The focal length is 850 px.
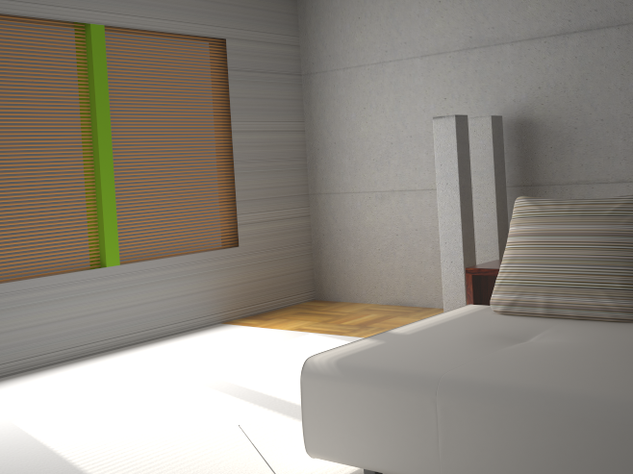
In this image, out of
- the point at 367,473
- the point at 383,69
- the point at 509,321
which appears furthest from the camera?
the point at 383,69

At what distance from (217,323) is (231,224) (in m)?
0.93

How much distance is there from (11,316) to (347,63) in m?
4.02

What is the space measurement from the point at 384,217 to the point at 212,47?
2.30 meters

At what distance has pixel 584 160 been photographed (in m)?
6.92

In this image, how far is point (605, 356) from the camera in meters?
3.49

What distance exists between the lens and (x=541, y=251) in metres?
4.43

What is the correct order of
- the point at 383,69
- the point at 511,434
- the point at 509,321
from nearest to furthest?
1. the point at 511,434
2. the point at 509,321
3. the point at 383,69

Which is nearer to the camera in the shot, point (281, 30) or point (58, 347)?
point (58, 347)

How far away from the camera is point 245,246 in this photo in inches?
314

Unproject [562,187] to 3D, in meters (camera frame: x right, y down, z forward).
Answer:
(2.01, -0.41, 7.06)

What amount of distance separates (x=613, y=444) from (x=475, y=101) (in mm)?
4942

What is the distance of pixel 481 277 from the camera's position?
198 inches

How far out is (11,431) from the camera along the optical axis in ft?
15.4

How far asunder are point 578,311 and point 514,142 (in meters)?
3.27

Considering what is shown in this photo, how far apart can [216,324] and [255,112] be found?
80.1 inches

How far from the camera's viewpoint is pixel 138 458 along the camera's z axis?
4.13 meters

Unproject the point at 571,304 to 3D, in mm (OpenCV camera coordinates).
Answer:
(1248, 326, 4250)

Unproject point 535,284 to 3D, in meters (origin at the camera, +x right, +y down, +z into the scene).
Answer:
(1.11, 0.24, 4.38)

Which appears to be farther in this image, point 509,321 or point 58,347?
point 58,347

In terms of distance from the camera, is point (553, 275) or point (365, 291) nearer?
point (553, 275)

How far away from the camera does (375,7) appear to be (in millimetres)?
7978

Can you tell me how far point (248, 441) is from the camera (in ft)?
14.1
